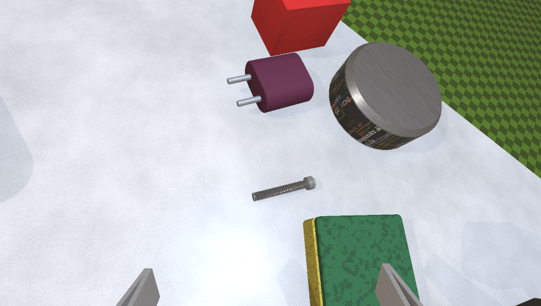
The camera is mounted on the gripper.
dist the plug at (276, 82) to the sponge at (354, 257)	12.3 cm
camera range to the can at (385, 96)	18.4 cm
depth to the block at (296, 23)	18.9 cm
